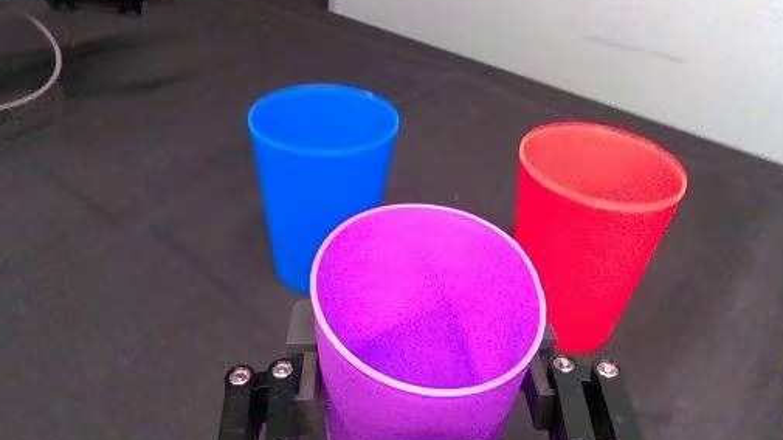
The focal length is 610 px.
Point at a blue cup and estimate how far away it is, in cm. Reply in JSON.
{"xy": [321, 137], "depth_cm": 29.6}
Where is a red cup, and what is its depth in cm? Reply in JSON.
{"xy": [608, 178], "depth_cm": 26.9}
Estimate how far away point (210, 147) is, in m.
0.39
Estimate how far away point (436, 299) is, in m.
0.18
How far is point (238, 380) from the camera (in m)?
0.15
